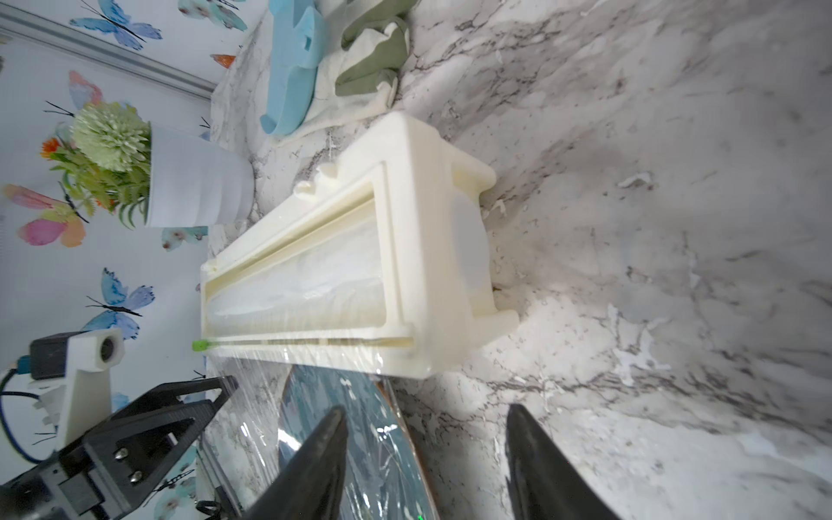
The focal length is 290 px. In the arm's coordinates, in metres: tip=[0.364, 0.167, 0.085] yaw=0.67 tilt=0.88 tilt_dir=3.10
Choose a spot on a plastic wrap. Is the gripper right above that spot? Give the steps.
Plastic wrap: at (261, 427)
Spot straight below the gripper: (521, 370)
Offset right in the picture ≈ -0.378 m
Offset up in the picture ≈ -0.151 m
Picture right, in the arm's axes = (cos(yaw), sin(yaw)) = (cos(0.67), sin(0.67)) = (0.784, 0.621)
Picture up, in the arm's axes = (-sin(yaw), cos(yaw)) = (-0.621, 0.784)
Move = offset right × picture right + offset up × picture up = -0.378 × (0.784, 0.621) + (-0.151) × (-0.621, 0.784) = (-0.203, -0.353) m
Target = tip + move = (0.364, 0.167) + (-0.203, -0.353) = (0.161, -0.186) m
Length of the move = √((-0.203)² + (-0.353)²) = 0.407 m
Lined up (within 0.02 m)? 0.407 ≥ 0.02, so no
